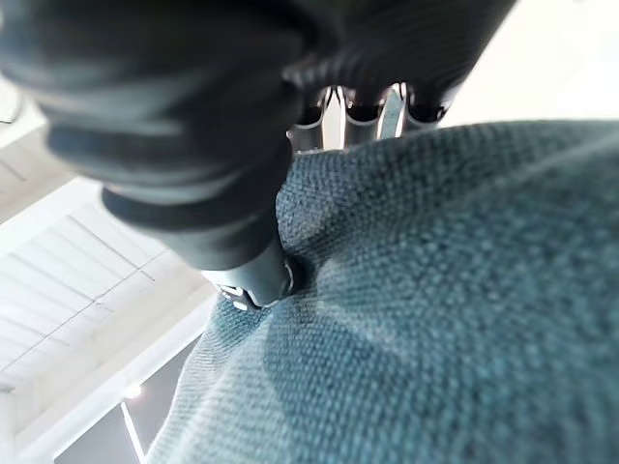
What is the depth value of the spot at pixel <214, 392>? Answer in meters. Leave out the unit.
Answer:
0.088
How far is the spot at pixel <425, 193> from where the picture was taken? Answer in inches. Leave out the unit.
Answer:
2.8
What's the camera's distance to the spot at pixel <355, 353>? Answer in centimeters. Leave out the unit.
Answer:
6.8
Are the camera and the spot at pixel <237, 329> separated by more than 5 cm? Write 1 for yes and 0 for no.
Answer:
1
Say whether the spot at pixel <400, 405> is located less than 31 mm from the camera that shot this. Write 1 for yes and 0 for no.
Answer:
0
